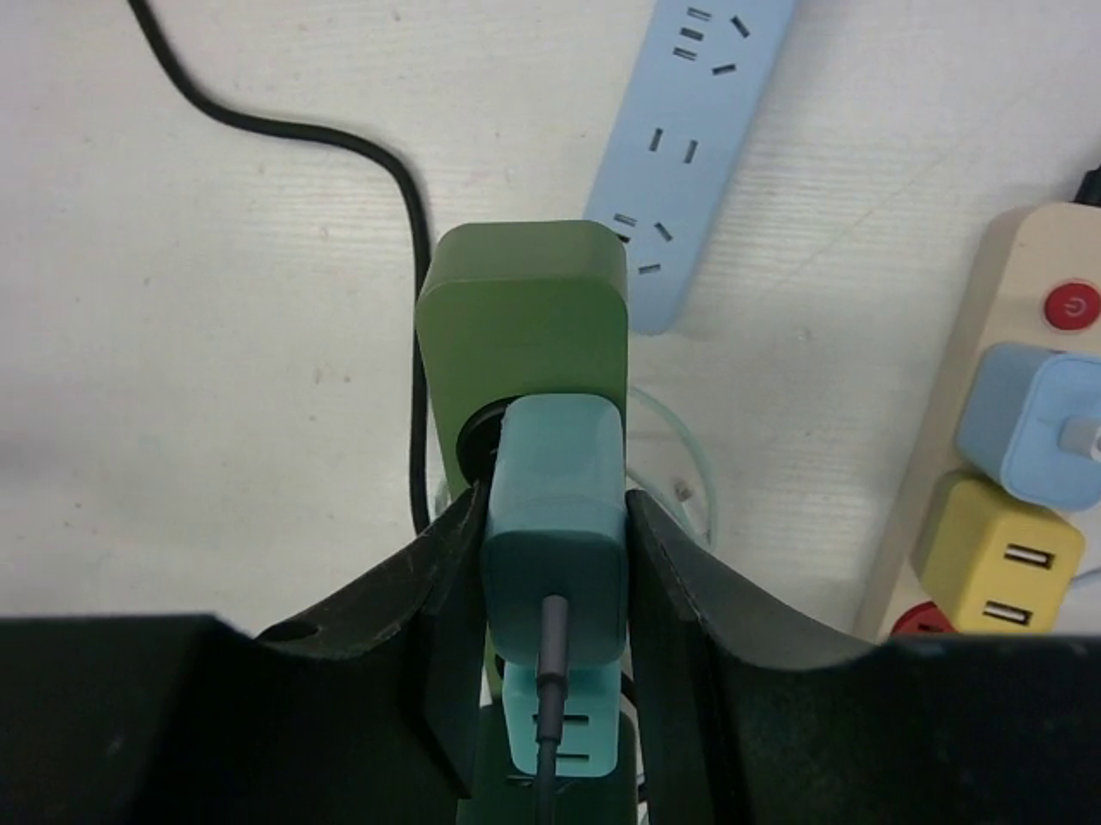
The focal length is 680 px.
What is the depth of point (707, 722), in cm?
6.5
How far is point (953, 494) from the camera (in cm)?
21.7
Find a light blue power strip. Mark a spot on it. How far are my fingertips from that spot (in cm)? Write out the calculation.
Where the fingertips would meet: at (557, 504), depth ~ 14.9 cm
Light blue power strip: at (709, 52), depth ~ 22.4 cm
Forward = object depth - fingertip depth = 22.4 - 14.9 = 7.5 cm
Right of the fingertips ~ 5.0 cm
Down from the fingertips ~ -14.2 cm
Distance = sqrt(forward**2 + right**2 + down**2) = sqrt(7.5**2 + 5.0**2 + (-14.2)**2) = 16.8 cm
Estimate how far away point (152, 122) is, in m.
0.309
